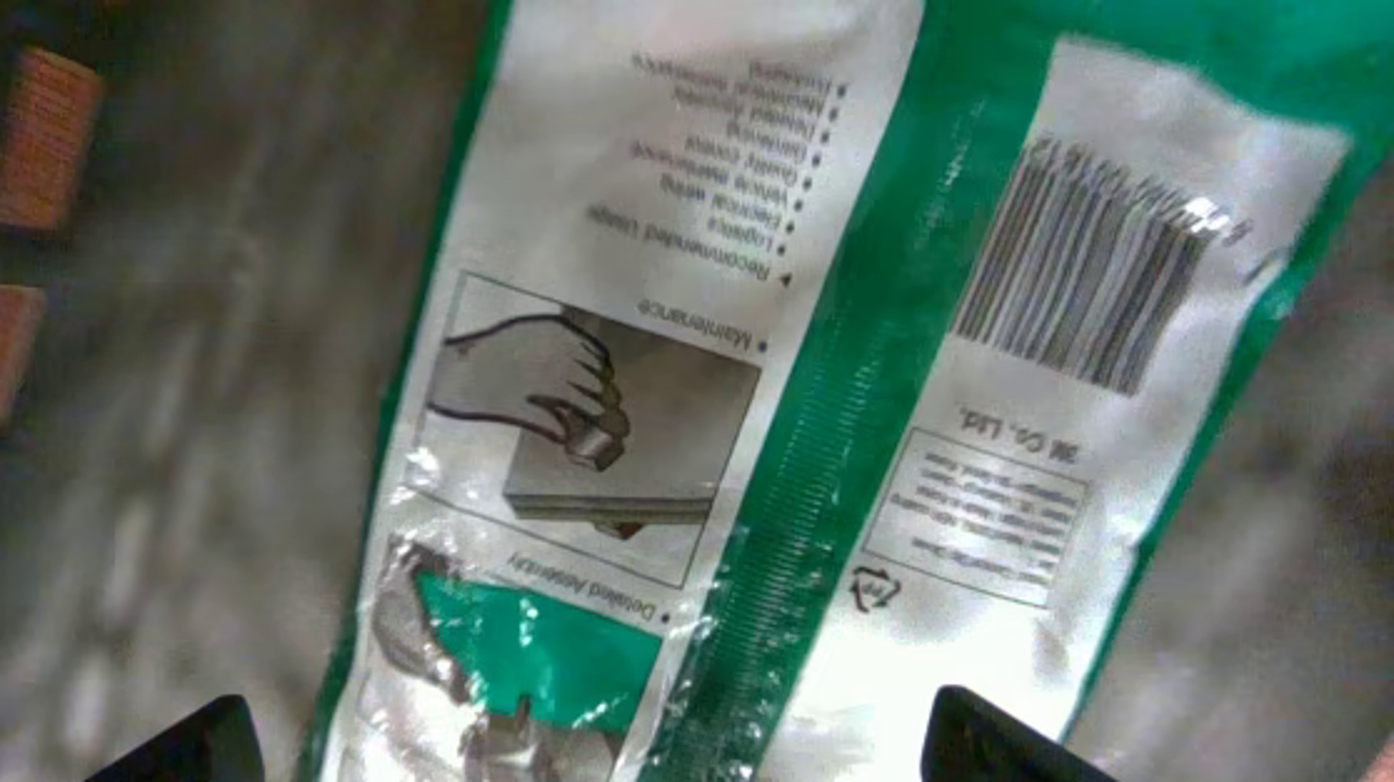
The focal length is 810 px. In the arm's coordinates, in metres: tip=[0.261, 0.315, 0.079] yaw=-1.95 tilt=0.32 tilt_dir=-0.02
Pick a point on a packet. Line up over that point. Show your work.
Packet: pixel (808, 410)
Going straight down, the gripper lands at: (622, 607)
Offset right in the image: about 0.030 m
Offset up in the image: about 0.035 m
Image right, in the arm's axes = (cos(yaw), sin(yaw)) = (cos(-1.95), sin(-1.95)) = (-0.370, -0.929)
Image up, in the arm's axes = (-sin(yaw), cos(yaw)) = (0.929, -0.370)
Move = offset right * image right + offset up * image up = 0.030 * (-0.370, -0.929) + 0.035 * (0.929, -0.370) = (0.021, -0.041) m
New position = tip + move = (0.261, 0.315) + (0.021, -0.041) = (0.282, 0.274) m
Distance to move = sqrt(0.021^2 + (-0.041)^2) = 0.046 m
Lined up to begin with (within 0.02 m)? 0.046 >= 0.02, so no
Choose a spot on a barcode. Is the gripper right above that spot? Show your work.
Barcode: pixel (1097, 241)
Going straight down, the gripper lands at: (622, 607)
Offset right in the image: about 0.074 m
Offset up in the image: about 0.062 m
Image right, in the arm's axes = (cos(yaw), sin(yaw)) = (cos(-1.95), sin(-1.95)) = (-0.370, -0.929)
Image up, in the arm's axes = (-sin(yaw), cos(yaw)) = (0.929, -0.370)
Move = offset right * image right + offset up * image up = 0.074 * (-0.370, -0.929) + 0.062 * (0.929, -0.370) = (0.030, -0.092) m
New position = tip + move = (0.261, 0.315) + (0.030, -0.092) = (0.291, 0.223) m
Distance to move = sqrt(0.030^2 + (-0.092)^2) = 0.097 m
Lined up (within 0.02 m)? 0.097 >= 0.02, so no
